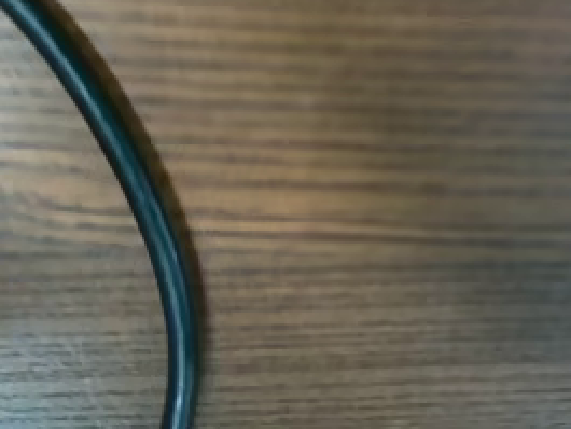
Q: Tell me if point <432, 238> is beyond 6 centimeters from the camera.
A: yes
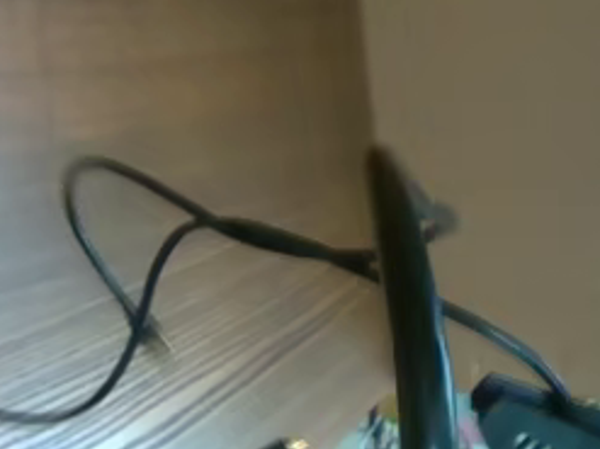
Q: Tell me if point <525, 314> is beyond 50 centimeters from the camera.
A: yes
